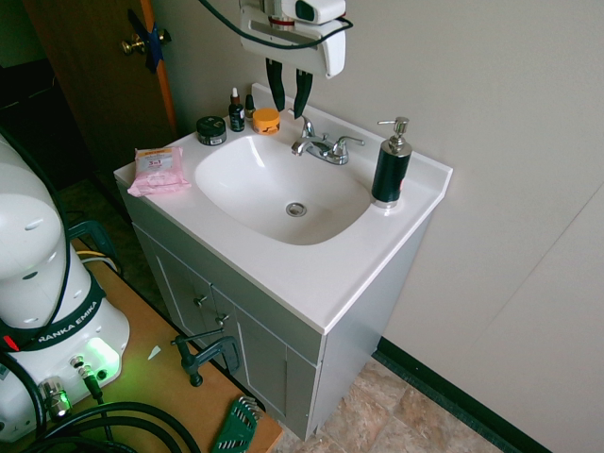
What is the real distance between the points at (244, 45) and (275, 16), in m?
0.105
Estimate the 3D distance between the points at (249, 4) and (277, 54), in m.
0.085
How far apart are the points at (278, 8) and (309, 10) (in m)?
0.048
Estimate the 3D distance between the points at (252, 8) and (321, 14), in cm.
14.4
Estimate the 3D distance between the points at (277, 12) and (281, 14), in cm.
0.6
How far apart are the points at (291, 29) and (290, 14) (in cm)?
3.9
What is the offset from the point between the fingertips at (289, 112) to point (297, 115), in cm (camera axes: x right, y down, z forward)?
1.6, 1.1, -1.8
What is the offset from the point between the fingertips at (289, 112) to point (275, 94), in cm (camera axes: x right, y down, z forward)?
-2.5, -2.7, -1.8
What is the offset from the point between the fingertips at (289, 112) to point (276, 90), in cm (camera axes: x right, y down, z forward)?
-2.3, -3.2, -2.7
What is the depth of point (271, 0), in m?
0.521
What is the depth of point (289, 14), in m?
0.524
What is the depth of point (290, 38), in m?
0.572
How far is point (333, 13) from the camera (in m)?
0.514
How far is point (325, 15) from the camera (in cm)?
50.4
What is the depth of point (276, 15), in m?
0.534
